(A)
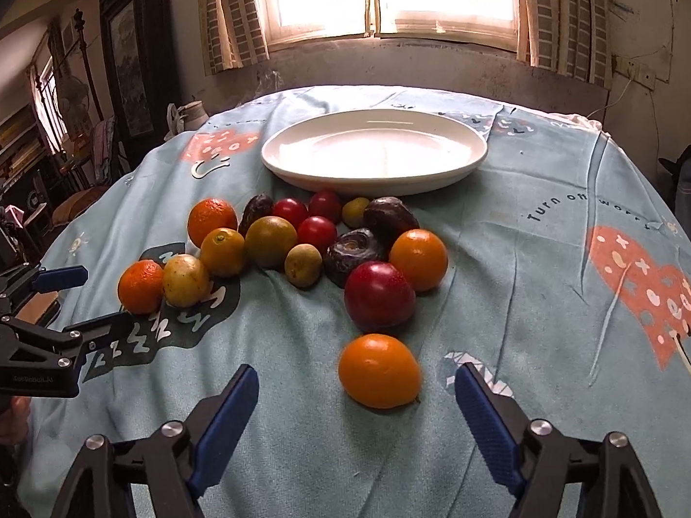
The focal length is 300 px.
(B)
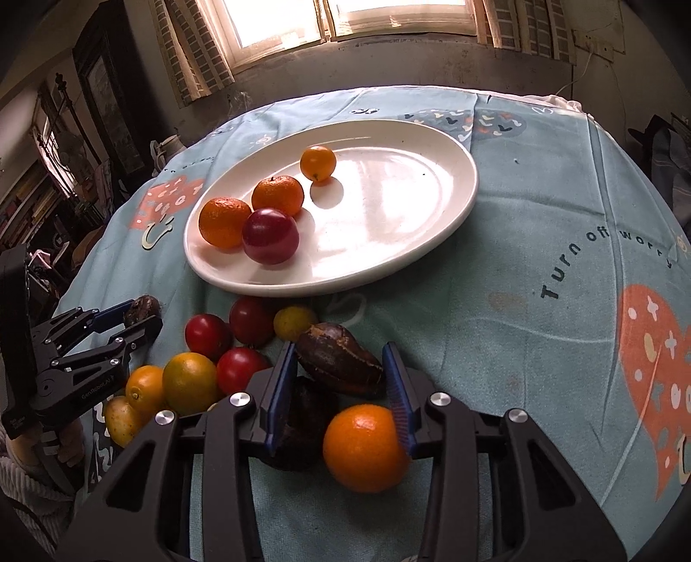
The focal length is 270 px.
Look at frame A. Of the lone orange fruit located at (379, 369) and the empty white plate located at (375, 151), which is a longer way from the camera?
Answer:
empty white plate
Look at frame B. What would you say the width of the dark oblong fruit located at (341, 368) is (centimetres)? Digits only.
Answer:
2.4
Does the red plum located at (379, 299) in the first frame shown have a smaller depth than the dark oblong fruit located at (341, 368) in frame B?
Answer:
No
